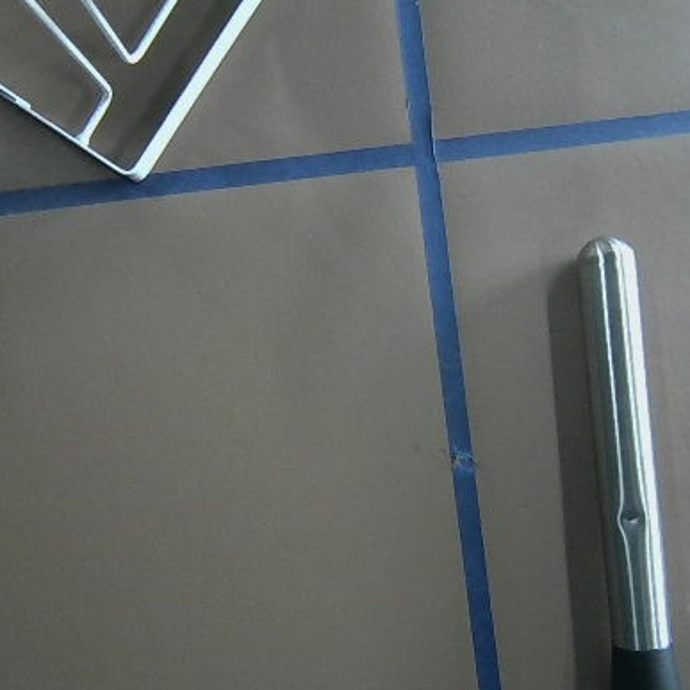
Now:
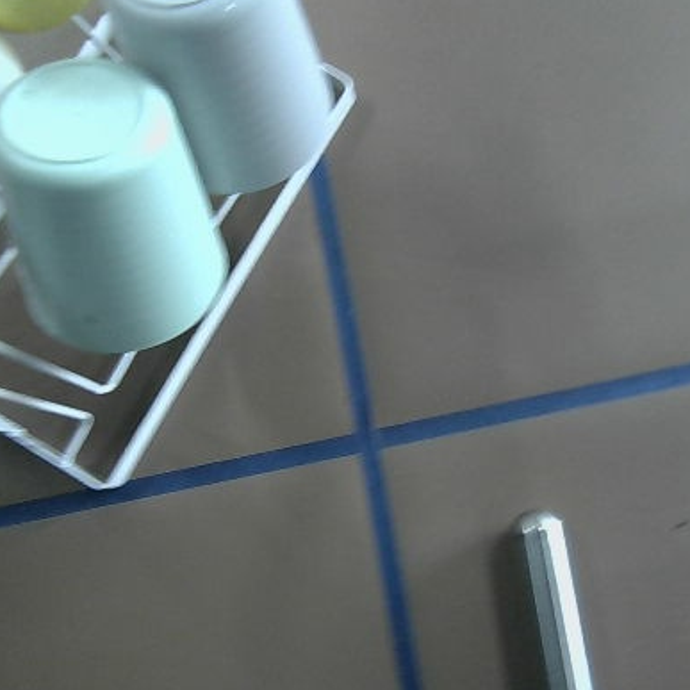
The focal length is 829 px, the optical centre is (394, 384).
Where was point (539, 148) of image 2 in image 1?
out of view
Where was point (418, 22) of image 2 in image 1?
out of view
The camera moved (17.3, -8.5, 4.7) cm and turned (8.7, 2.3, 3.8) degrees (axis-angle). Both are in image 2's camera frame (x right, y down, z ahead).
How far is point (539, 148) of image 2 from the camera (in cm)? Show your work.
Match in image 1: out of view, so can't triangulate
Estimated depth ≈ 35.6 cm
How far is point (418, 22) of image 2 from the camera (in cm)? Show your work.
Match in image 1: out of view, so can't triangulate
Estimated depth ≈ 35.9 cm
